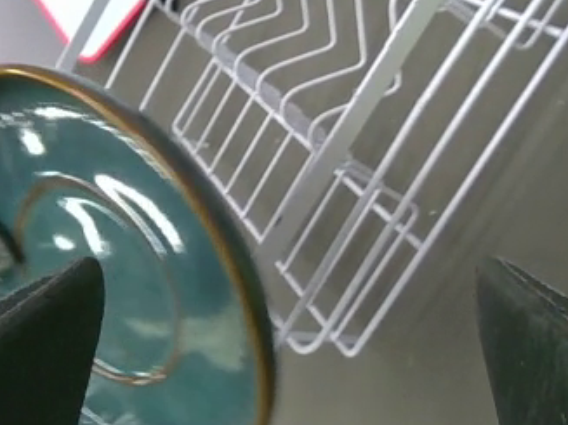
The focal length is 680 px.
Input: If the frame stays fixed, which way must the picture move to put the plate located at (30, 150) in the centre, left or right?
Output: Right.
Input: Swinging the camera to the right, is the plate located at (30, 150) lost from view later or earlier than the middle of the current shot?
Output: Earlier.
